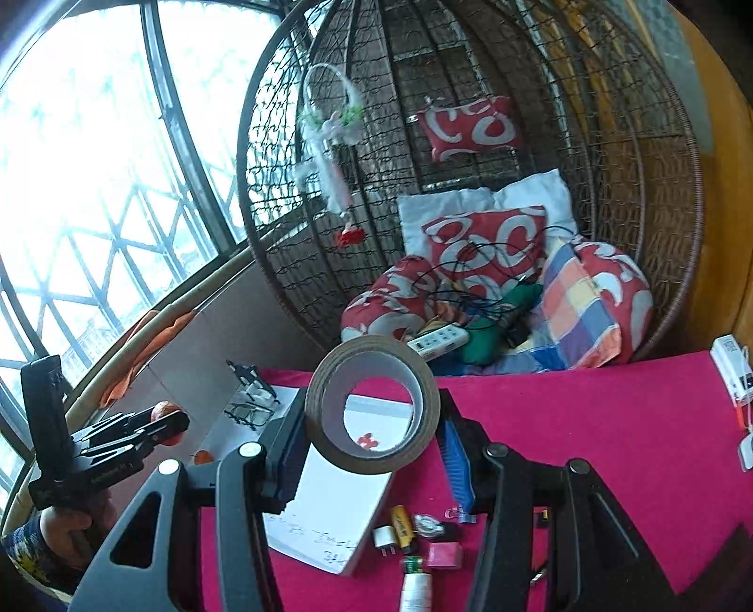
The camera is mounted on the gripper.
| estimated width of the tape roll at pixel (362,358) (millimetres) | 49 |
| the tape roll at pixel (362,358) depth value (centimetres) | 11.3 |
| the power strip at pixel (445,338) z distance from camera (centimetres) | 55.8 |
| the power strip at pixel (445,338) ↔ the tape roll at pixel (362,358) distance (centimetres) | 46.9 |
